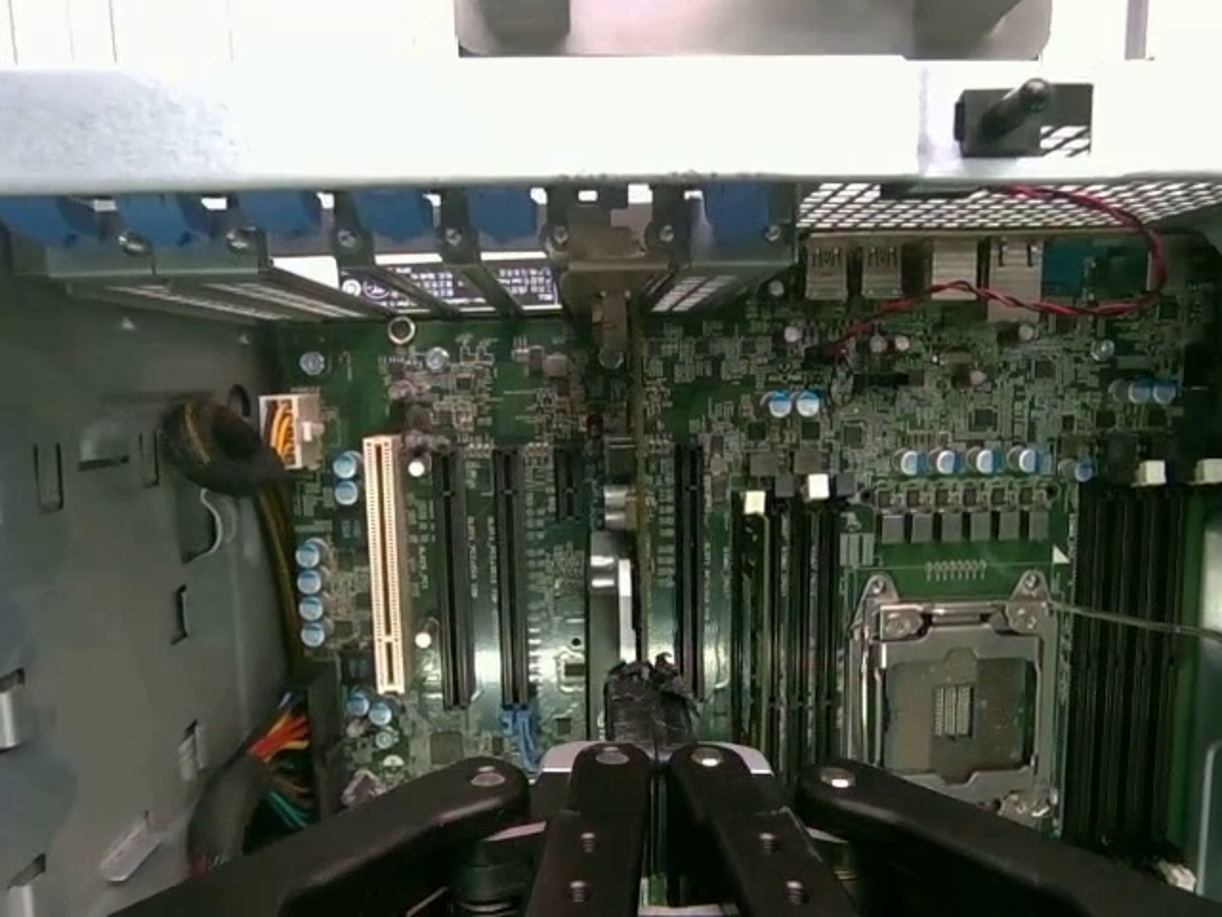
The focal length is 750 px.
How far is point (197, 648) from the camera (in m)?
0.209
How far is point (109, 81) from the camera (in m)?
0.099
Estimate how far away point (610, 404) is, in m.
0.256
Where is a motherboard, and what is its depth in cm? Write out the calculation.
Location: (804, 514)
Endpoints: (294, 507), (1080, 542)
Size in the image = √((1080 − 294)² + (542 − 507)²) = 787 px
True size ≈ 27.6 cm
Depth = focal length × true size ÷ size in the image = 750 × 27.6 ÷ 787 = 26.3 cm
